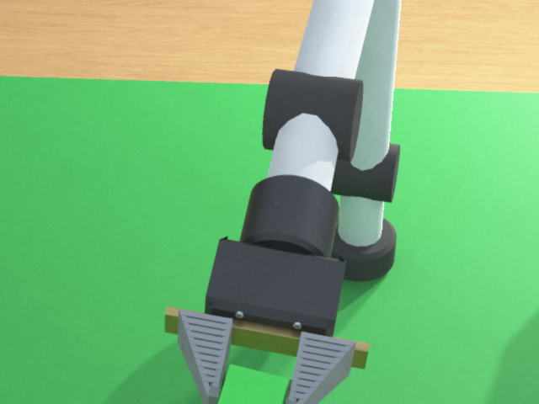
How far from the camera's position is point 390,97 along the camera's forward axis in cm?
137.1

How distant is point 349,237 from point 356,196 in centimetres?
5.3

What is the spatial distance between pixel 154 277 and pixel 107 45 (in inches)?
60.24

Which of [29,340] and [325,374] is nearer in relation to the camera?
[325,374]

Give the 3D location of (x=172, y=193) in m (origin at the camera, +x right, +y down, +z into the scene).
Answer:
(-0.096, -0.009, 1.580)

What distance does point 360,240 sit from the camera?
4.824 ft

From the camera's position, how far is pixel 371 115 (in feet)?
4.50

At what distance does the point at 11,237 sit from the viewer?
1.53 metres

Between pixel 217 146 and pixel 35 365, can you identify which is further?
pixel 217 146

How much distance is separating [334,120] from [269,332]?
157 millimetres

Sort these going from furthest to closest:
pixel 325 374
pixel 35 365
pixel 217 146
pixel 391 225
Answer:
pixel 217 146
pixel 391 225
pixel 35 365
pixel 325 374

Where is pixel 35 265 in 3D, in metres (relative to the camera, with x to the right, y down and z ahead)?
(-0.219, 0.060, 1.499)

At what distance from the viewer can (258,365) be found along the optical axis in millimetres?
1409

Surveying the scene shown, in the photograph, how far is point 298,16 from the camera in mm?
3044

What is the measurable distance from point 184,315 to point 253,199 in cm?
9.5

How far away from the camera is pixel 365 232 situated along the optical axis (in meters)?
1.46

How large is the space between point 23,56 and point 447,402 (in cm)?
172.3

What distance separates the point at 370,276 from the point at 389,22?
0.907 ft

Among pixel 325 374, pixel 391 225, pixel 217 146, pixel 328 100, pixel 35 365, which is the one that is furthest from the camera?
pixel 217 146

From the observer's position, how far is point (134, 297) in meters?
1.47

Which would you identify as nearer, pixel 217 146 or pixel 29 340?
pixel 29 340

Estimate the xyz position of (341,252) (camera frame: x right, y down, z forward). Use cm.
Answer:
(6.6, 4.7, 147.1)

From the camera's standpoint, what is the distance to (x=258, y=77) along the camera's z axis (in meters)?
2.90
